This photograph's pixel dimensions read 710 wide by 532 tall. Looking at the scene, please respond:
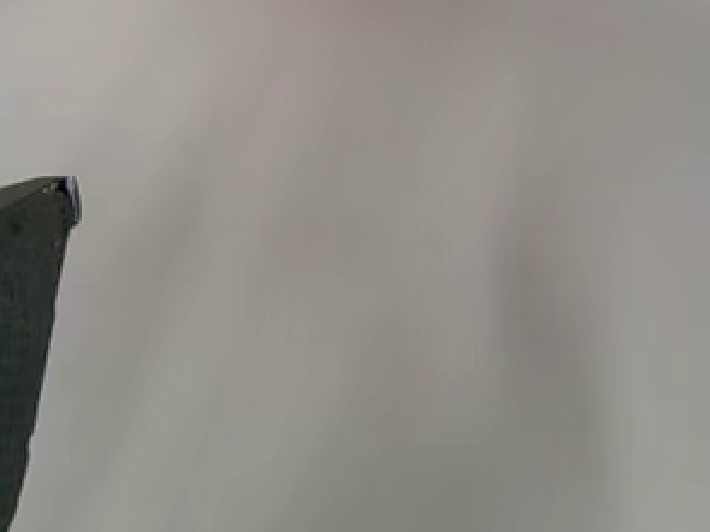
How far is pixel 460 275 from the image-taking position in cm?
20.5

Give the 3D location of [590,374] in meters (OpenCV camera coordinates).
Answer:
(0.046, 0.021, 0.188)

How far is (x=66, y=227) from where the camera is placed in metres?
0.100

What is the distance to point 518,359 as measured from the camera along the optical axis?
7.46 inches

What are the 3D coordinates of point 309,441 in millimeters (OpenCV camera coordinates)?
(-8, 30, 171)

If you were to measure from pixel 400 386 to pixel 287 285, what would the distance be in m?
0.033

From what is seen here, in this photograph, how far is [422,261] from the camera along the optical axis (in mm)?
207

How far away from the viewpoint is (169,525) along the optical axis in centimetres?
15.5

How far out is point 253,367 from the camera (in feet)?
0.597

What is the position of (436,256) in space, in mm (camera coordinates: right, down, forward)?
(18, -2, 209)

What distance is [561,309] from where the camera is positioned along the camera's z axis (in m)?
0.200

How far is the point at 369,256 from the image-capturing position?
0.678ft

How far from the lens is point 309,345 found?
18.7cm

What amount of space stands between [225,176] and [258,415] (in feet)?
0.223

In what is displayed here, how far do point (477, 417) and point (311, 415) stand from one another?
0.031 metres
